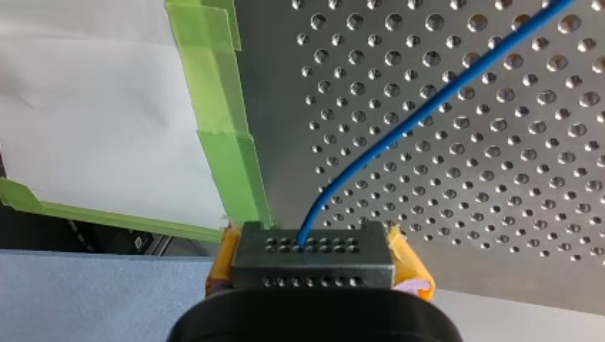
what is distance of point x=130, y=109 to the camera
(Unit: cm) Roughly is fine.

33

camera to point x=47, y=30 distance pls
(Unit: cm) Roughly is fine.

30

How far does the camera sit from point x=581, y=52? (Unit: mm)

208

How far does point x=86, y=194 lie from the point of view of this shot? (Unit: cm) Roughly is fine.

44

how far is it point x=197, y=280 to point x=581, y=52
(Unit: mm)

372

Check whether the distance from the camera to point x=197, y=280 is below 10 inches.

No.

